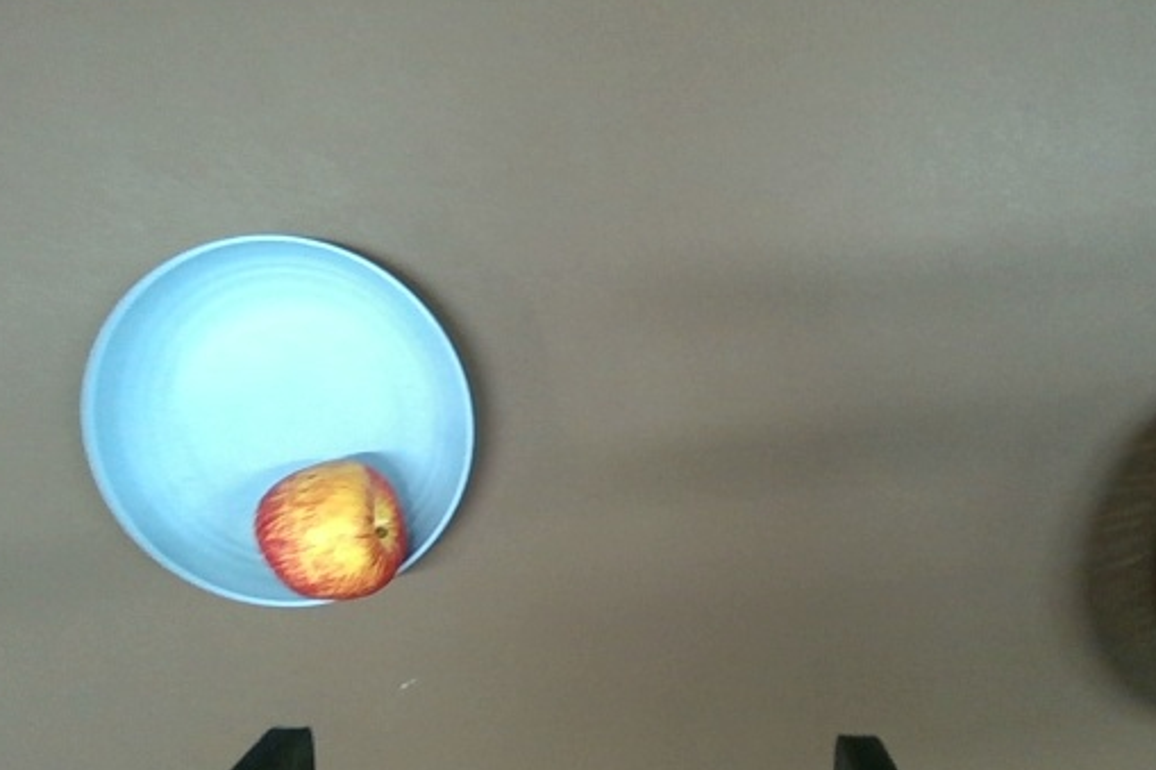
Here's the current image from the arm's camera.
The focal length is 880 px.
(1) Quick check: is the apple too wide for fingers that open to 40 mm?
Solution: Yep.
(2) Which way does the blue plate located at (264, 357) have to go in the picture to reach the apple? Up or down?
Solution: down
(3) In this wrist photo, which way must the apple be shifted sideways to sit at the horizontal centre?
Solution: right
